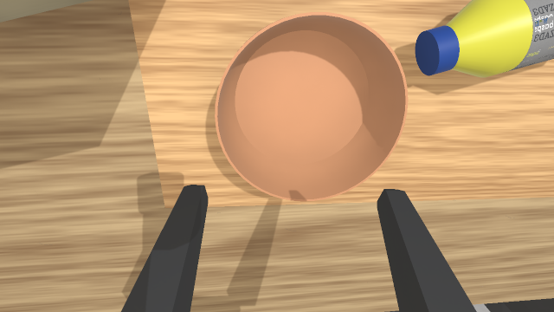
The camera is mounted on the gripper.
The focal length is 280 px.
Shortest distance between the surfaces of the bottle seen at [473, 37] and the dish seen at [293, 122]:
1.0 inches
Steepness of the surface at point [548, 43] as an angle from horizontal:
18 deg
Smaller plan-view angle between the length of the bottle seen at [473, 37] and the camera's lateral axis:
15 deg
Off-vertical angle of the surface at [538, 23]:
78 deg
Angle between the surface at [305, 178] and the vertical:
15 deg
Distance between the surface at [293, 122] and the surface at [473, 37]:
5.1 inches
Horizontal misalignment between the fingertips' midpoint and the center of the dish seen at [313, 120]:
0.9 inches
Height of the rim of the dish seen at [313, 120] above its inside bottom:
1.7 inches
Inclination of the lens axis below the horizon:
65 deg
